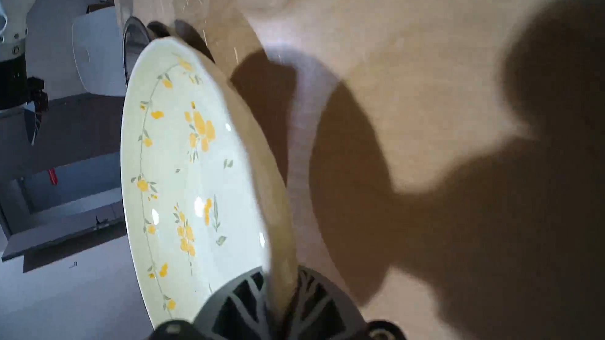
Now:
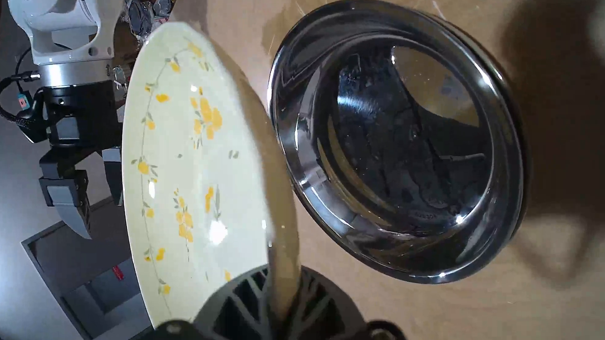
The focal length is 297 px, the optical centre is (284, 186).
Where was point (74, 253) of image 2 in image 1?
[13, 146]
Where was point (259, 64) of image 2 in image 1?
hidden
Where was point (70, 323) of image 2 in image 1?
out of view
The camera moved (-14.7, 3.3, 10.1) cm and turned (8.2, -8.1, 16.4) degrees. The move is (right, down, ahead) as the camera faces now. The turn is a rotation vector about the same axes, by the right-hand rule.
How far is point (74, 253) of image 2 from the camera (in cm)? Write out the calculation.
Match in image 1: (13, 146)
Lens distortion: too large to triangulate
Depth ≈ 317.3 cm
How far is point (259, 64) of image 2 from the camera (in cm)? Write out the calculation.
Match in image 1: hidden, so can't triangulate
Depth ≈ 32.1 cm
